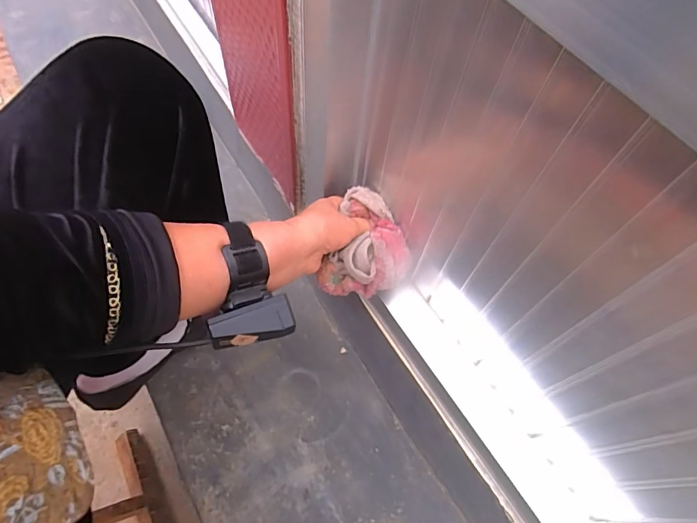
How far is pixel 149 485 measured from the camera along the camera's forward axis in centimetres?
65.0

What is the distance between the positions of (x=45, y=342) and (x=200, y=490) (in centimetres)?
36.6

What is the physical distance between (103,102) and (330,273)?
0.24 metres

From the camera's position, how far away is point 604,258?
68.3 cm

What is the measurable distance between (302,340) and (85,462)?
1.217 feet

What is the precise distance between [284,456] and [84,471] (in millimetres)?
319

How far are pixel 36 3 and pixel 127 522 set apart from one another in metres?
1.14

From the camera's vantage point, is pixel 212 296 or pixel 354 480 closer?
pixel 212 296

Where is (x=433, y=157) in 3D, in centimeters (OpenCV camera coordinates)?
(9.3, -11.4, 47.8)

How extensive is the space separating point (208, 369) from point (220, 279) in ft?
1.14

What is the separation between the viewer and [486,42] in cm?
38.5

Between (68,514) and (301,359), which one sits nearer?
(68,514)

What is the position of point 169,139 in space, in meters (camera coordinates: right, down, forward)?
(-0.142, -0.097, 0.348)

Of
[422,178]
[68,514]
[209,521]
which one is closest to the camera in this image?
[68,514]

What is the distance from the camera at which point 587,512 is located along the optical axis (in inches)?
16.34

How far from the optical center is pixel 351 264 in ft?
1.42

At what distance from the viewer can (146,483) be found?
2.135ft

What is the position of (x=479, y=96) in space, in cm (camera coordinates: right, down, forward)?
(12.8, -16.1, 42.8)

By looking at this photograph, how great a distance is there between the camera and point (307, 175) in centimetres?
54.4

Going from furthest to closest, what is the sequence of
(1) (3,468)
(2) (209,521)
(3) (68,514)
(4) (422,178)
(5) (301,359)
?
(5) (301,359), (2) (209,521), (4) (422,178), (3) (68,514), (1) (3,468)

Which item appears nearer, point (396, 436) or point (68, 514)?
point (68, 514)

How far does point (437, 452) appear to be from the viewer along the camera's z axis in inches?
23.62

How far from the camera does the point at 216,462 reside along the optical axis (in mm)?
591
